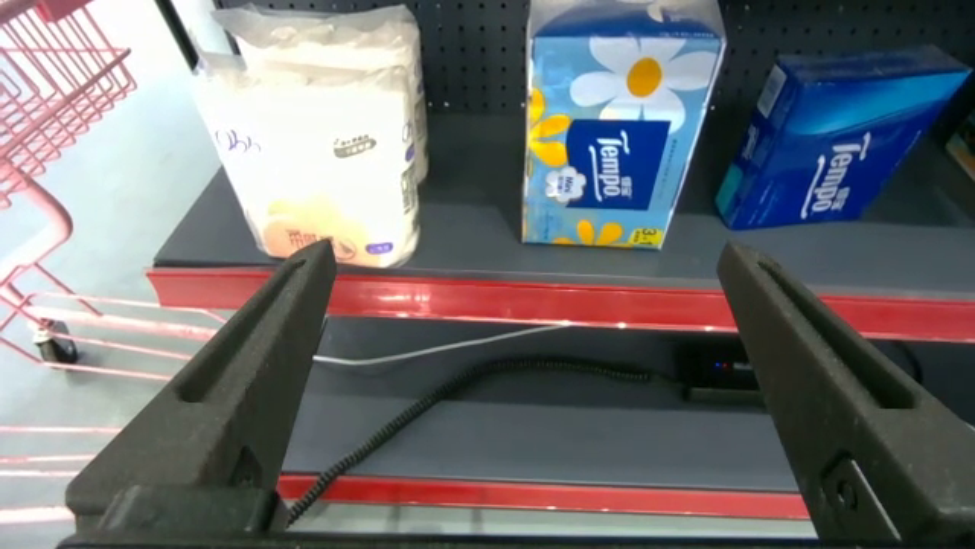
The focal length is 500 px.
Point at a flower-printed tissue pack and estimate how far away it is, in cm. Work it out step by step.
Position in the image: (625, 54)
Endpoints: (527, 119), (701, 124)
Span in the image = √((701 - 527)² + (124 - 119)²) = 174 px
True span ≈ 13.2 cm
Depth = focal length · true span / span in the image = 500 · 13.2 / 174 = 37.9 cm
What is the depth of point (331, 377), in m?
0.85
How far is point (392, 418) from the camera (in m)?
0.80
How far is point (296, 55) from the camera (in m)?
0.43
